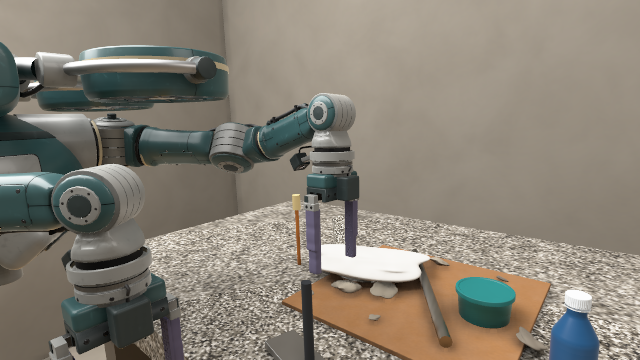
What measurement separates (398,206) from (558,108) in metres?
0.801

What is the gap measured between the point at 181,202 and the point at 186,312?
69.06 inches

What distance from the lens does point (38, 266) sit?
1.801 metres

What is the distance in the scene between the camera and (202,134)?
642 mm

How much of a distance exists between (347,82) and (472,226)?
0.965 metres

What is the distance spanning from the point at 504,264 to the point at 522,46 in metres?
0.887

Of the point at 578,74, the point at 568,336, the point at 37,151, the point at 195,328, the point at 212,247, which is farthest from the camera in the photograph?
the point at 578,74

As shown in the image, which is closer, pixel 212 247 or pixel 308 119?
pixel 308 119

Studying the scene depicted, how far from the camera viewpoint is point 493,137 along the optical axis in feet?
4.741

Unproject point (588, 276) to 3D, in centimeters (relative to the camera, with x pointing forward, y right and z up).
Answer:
(84.2, 65.1, -23.4)

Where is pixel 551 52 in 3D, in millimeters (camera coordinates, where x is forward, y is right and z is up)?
(1275, 850, 468)

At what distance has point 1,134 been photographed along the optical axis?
0.484 metres

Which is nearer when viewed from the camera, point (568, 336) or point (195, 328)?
point (568, 336)

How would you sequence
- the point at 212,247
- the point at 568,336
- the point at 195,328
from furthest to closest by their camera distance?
1. the point at 212,247
2. the point at 195,328
3. the point at 568,336

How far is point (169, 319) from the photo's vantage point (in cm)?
37.1

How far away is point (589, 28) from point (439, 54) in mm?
527

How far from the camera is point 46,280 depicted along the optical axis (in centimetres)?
183.1

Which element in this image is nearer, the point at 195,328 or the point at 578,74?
the point at 195,328

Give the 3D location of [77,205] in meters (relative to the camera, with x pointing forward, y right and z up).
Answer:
(0.290, -0.203, -0.021)

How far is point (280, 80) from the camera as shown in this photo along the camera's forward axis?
86.99 inches

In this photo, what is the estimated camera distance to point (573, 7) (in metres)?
1.215

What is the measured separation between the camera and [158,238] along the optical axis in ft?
4.104

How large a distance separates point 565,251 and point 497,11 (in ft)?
3.099
